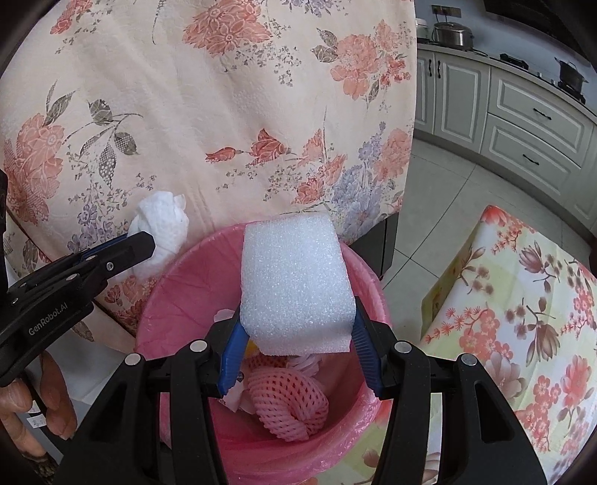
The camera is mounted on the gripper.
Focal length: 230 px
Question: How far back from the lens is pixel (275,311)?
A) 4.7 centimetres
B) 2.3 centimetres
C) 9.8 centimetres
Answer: C) 9.8 centimetres

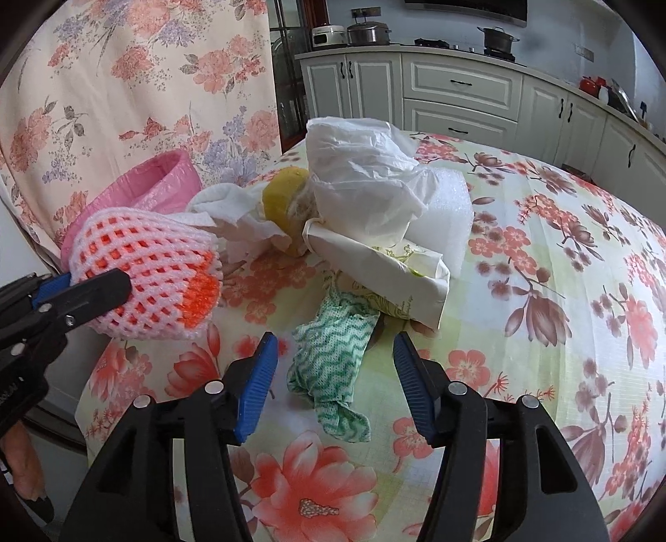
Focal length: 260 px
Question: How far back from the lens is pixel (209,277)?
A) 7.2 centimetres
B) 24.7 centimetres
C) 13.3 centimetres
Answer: C) 13.3 centimetres

